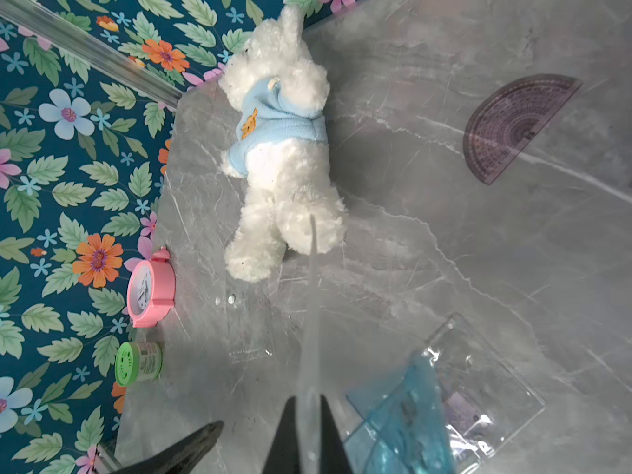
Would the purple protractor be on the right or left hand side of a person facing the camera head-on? left
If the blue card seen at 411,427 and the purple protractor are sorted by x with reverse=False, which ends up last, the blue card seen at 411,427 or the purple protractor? the purple protractor
